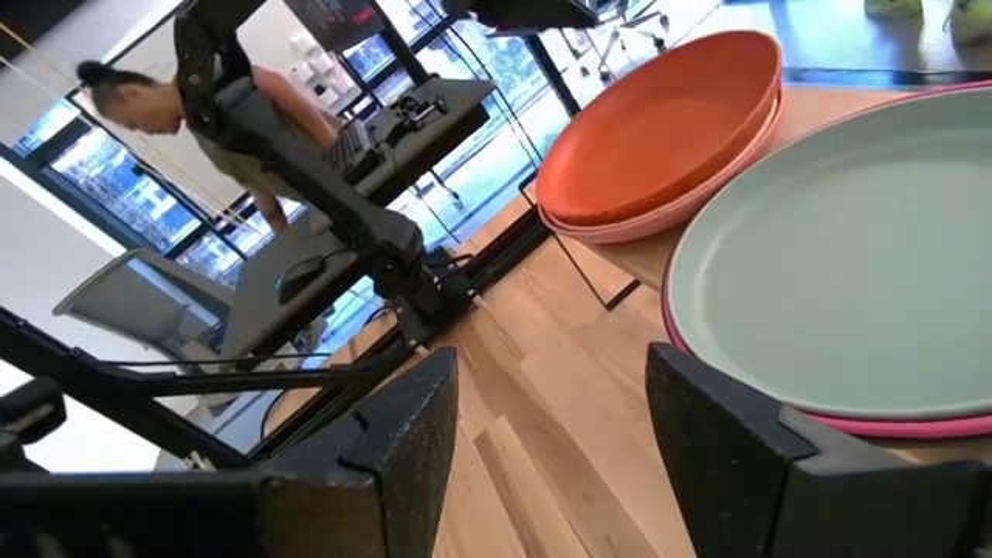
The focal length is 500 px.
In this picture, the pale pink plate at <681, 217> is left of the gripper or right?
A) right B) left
A
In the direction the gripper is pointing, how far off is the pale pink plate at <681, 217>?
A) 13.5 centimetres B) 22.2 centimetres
B
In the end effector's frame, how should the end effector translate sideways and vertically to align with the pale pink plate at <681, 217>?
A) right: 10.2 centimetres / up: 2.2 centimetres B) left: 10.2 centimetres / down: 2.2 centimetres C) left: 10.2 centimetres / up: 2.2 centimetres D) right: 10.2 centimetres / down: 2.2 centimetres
D
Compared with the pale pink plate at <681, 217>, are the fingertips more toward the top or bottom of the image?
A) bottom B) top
A
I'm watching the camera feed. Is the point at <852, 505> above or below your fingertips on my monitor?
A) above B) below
B
